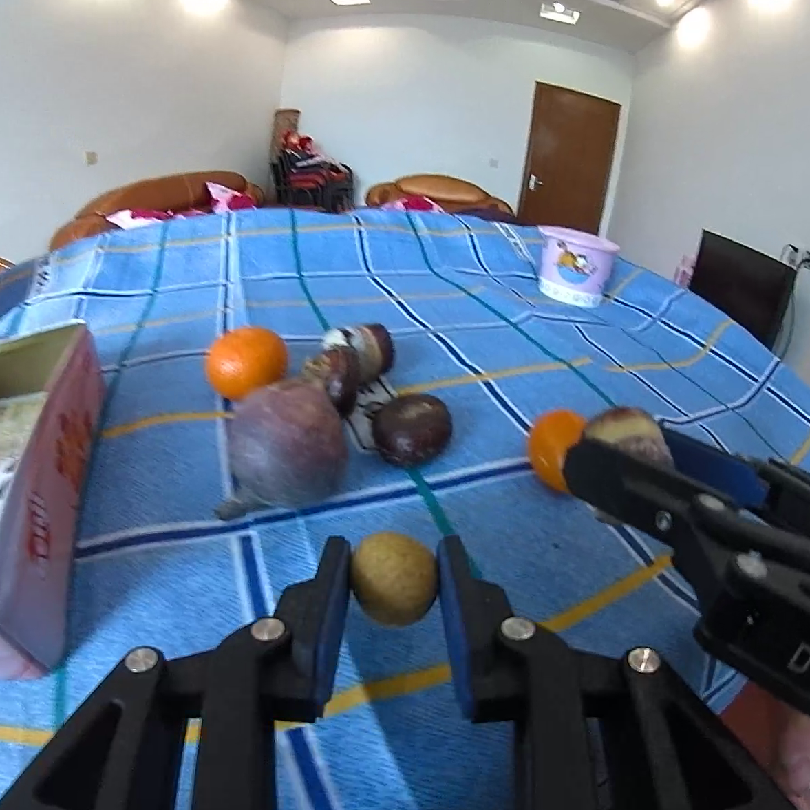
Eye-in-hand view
The dark fruit located at 411,427 is roughly 3.6 cm across.
The straight-line distance between the dark fruit located at 411,427 and the brownish-green fruit located at 391,567 is 8.8 cm.
